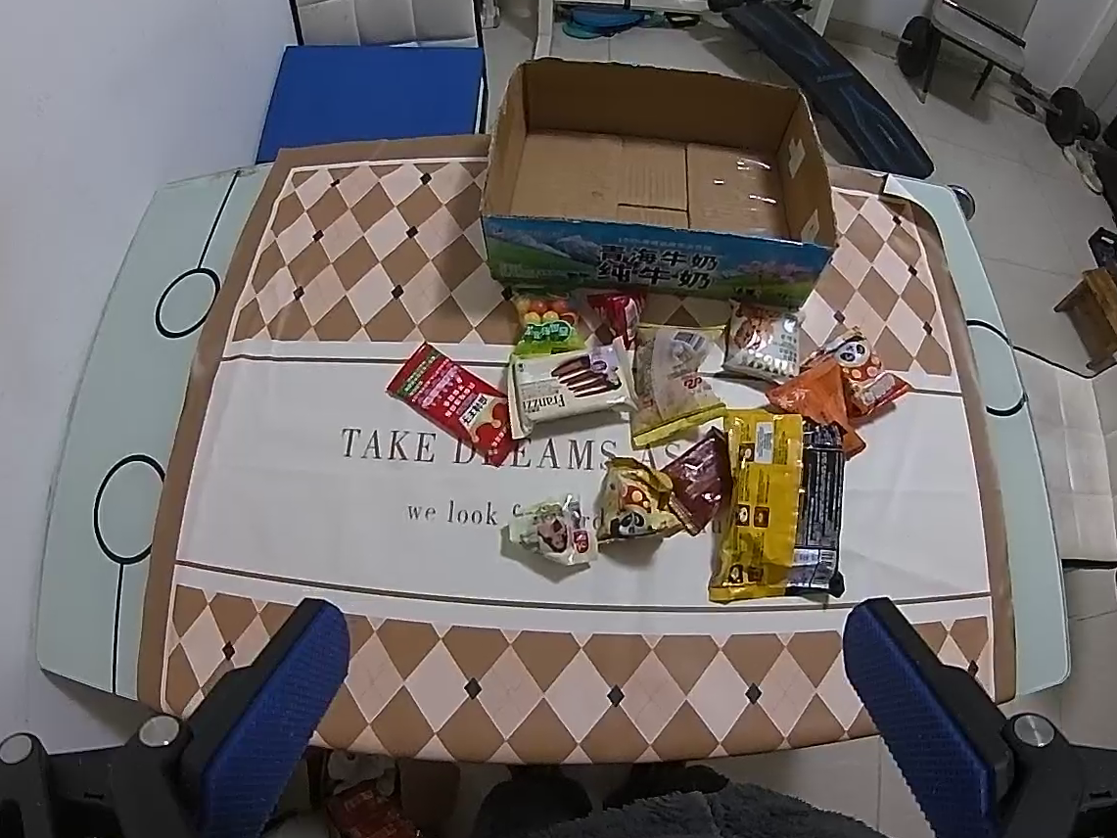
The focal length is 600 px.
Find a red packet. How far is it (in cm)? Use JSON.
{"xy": [442, 390], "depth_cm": 54.5}
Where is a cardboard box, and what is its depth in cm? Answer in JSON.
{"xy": [680, 182], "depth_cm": 65.6}
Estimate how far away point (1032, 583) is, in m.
0.51
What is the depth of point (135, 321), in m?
0.57
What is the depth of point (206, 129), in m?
0.74
